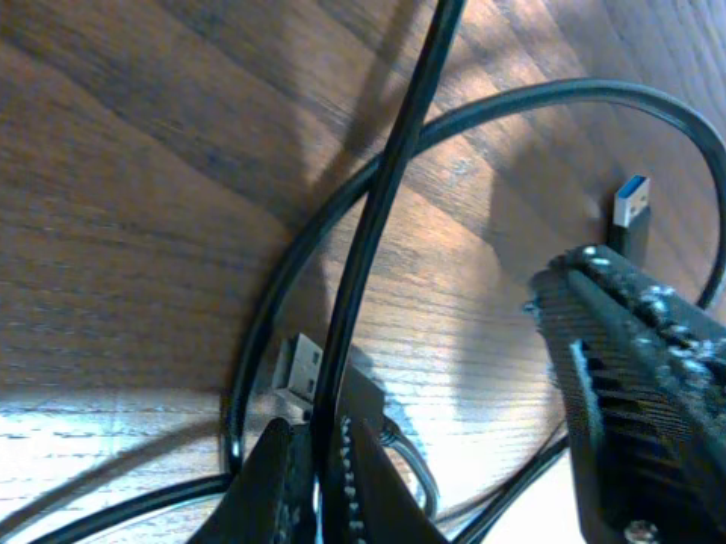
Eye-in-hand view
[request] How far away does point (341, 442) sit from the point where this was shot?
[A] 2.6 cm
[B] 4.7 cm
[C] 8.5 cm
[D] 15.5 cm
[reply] [C] 8.5 cm
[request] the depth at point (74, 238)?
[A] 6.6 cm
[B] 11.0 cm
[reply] [A] 6.6 cm
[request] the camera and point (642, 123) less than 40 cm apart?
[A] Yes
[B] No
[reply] [A] Yes
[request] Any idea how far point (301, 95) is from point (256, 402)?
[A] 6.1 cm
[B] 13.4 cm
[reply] [A] 6.1 cm
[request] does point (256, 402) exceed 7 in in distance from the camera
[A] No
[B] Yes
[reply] [A] No
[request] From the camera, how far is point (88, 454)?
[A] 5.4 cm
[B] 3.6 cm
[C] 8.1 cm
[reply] [C] 8.1 cm
